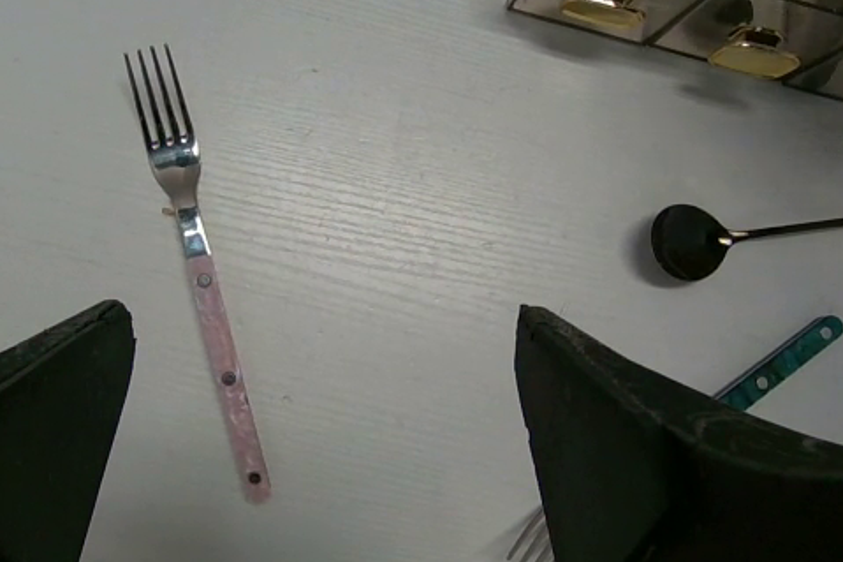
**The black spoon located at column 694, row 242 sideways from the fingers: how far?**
right: 17 cm

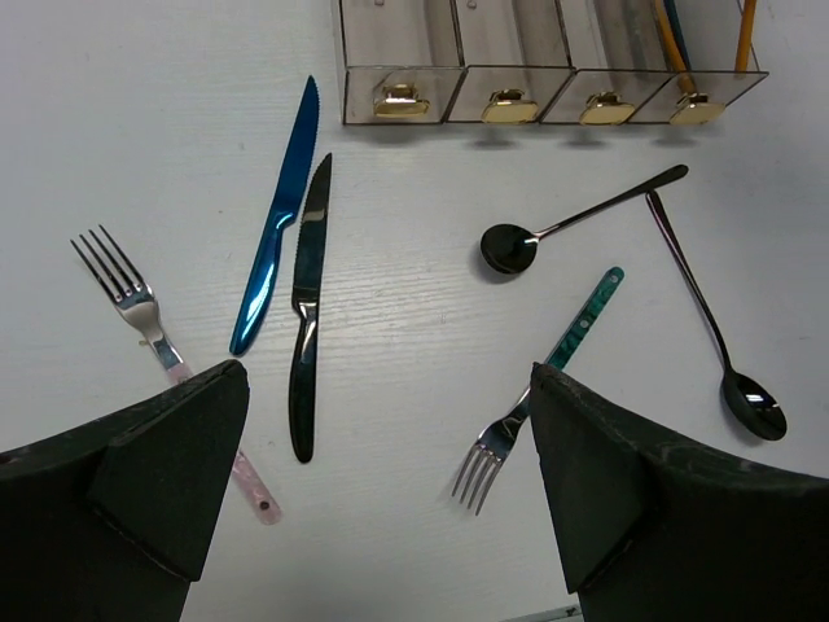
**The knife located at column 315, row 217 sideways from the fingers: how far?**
left: 6 cm

